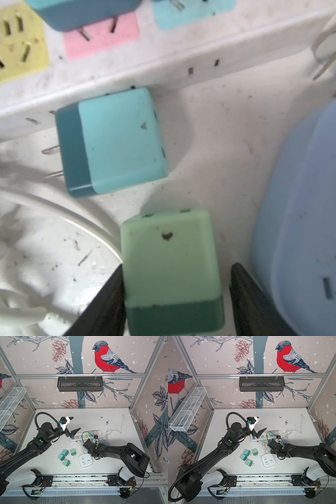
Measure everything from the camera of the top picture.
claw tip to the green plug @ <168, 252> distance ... 28 mm
